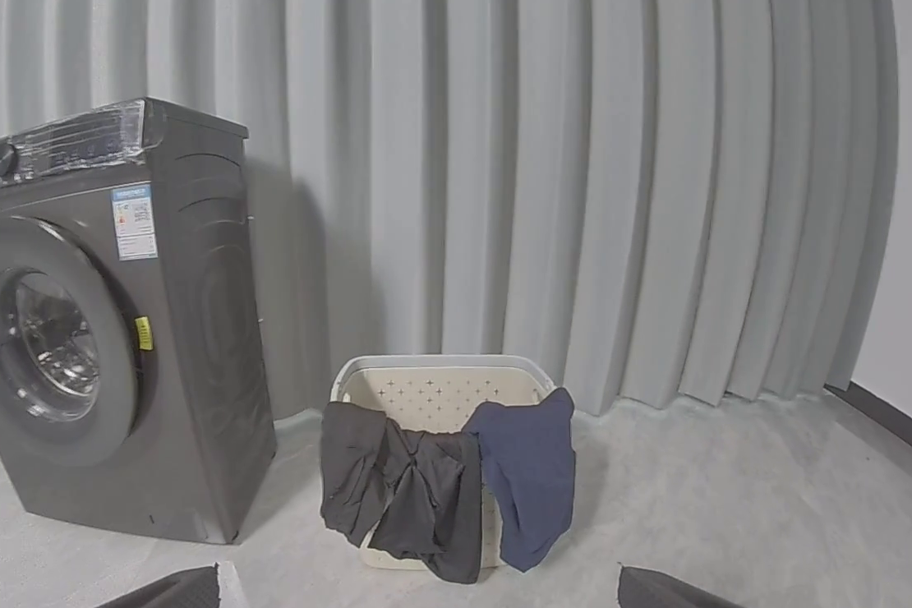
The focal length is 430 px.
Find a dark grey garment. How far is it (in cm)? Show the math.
Position in the image: (394, 478)
Edge pixels: (322, 472), (480, 513)
Apparent span = √((480 − 322)² + (513 − 472)²) = 163 px
Physical span ≈ 25.1 cm
Distance = focal length × physical span ÷ apparent span = 430 × 25.1 ÷ 163 = 66.2 cm
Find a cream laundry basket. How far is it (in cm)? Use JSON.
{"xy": [427, 391], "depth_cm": 88.8}
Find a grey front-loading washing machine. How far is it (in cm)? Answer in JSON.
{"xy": [93, 237], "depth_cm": 56.6}
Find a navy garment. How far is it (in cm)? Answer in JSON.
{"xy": [526, 444], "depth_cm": 60.8}
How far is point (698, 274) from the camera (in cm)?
114.9
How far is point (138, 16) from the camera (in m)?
0.866
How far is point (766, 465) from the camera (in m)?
1.004
